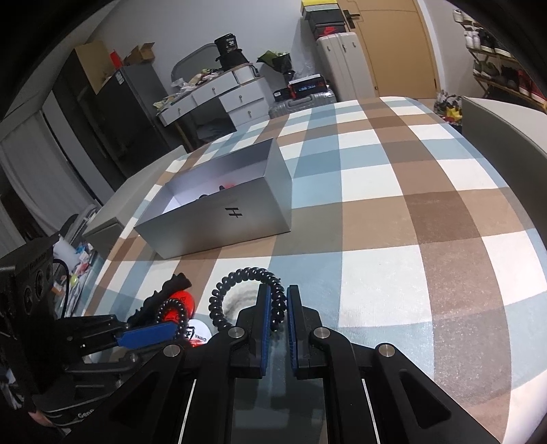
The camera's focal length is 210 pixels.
**Tell me the distance from the camera to the spot at pixel (360, 215). Tell me briefly.**
184 mm.

**If I'm looking through this camera, how far away is the spot at pixel (123, 179)? Answer in a sentence.**
It's 2041 mm away.

**I need to know which of the spot at pixel (271, 225) and the spot at pixel (347, 392) is farther from the camera. Answer in a sentence.**
I think the spot at pixel (271, 225).

**Could you tell me how far apart the spot at pixel (271, 225) and the spot at pixel (123, 179) really are? Tell me briefly.**
2769 mm or so.

**How distant is the spot at pixel (360, 215) from the spot at pixel (410, 252)? Tell me briefly.**
Roughly 61 mm in a straight line.

